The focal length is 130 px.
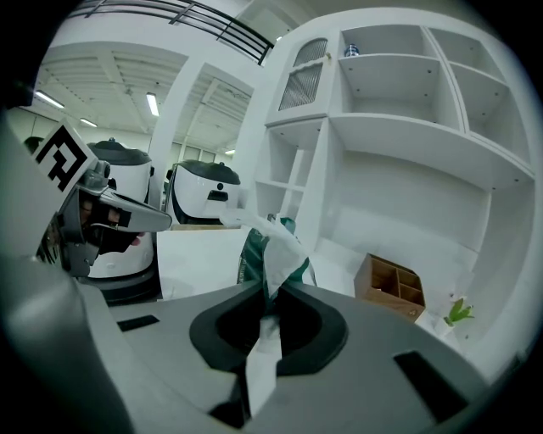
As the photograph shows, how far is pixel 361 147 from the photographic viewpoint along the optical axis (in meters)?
0.428

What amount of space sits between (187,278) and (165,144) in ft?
4.986

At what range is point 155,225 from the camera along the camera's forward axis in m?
0.186

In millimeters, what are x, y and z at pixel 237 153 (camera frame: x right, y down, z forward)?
(-415, -754, 1417)

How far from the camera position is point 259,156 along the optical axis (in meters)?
0.536

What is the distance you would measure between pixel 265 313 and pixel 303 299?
0.045 m

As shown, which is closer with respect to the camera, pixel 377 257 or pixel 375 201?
pixel 377 257

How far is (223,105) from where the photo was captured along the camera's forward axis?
6.767 feet

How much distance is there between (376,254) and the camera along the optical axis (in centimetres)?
43.6

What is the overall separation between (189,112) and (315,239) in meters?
3.798

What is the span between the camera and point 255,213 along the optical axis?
61.1cm

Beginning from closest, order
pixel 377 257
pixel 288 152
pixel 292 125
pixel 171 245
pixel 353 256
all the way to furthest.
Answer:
pixel 171 245, pixel 377 257, pixel 292 125, pixel 353 256, pixel 288 152

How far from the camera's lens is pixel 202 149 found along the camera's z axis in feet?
12.174

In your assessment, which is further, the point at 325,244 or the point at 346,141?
the point at 325,244

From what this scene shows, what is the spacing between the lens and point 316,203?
1.429ft

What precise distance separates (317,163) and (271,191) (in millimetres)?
307

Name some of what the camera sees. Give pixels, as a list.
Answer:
- green pack [276, 247]

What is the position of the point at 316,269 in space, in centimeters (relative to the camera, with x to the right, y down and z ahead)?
(15.6, 18.5, 42.2)
